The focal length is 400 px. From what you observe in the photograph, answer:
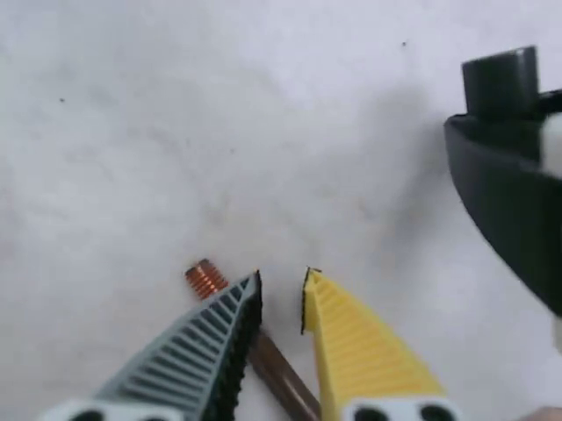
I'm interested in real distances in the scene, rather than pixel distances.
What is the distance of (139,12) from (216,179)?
0.210 feet

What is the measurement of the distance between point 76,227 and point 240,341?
0.077 meters

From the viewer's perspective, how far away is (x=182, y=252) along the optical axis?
144 mm

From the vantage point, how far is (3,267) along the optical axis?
0.139 m

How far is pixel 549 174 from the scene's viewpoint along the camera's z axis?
0.278 feet

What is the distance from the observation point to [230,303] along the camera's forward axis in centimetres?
11.3

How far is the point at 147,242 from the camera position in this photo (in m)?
0.143

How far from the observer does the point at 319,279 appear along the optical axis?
12.4 cm

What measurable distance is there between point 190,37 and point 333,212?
8.1 centimetres

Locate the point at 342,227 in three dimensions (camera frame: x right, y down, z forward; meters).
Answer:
(0.023, 0.006, 0.149)

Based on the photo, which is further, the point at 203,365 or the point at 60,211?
the point at 60,211

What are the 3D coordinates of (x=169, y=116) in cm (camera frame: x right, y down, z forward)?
(-4.1, -3.4, 14.2)

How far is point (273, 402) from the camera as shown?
0.492ft

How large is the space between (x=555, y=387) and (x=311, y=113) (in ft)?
0.482

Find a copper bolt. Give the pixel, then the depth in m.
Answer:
(203, 279), 0.139 m

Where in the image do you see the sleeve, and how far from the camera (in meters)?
[500, 84], 0.114 meters

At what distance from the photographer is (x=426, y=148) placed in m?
0.150

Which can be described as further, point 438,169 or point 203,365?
point 438,169
